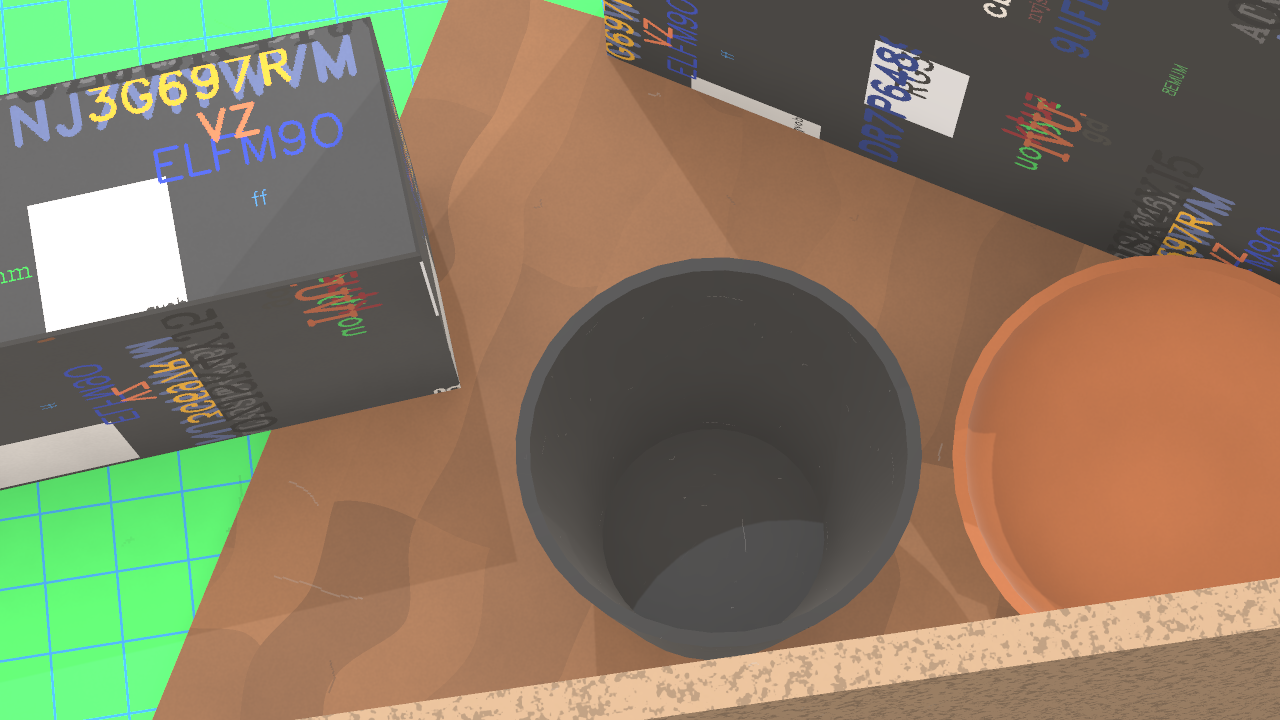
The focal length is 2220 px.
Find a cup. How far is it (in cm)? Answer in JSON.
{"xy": [718, 454], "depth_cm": 54.3}
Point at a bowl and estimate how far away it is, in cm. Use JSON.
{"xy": [1126, 436], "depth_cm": 54.3}
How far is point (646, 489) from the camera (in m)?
0.540
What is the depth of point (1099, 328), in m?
0.543
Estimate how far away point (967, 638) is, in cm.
30.9
